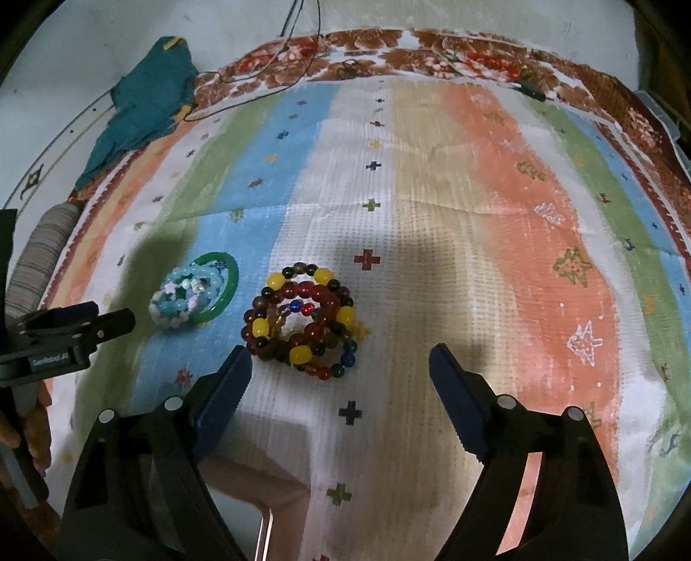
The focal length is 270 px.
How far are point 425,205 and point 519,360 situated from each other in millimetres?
153

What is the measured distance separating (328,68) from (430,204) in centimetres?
54.0

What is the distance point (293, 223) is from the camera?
24.1 cm

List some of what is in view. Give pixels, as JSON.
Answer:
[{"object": "metal box", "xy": [263, 531]}]

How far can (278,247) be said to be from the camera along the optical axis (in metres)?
0.229

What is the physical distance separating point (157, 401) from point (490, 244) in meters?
0.314

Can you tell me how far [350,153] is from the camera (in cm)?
28.5

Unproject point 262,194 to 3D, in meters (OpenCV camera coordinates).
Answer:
(-0.092, -0.097, 0.275)

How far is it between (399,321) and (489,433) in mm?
120

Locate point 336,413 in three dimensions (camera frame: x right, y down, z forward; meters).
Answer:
(-0.006, 0.084, 0.155)

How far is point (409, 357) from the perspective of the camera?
6.52 inches

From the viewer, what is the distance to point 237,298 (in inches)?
8.36

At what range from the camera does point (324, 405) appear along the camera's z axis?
15.9cm

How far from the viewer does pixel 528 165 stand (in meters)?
0.242

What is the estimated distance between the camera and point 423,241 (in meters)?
0.207

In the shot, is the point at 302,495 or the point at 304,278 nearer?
the point at 302,495

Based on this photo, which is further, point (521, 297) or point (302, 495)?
point (521, 297)

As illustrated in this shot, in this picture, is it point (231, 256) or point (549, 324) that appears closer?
point (549, 324)
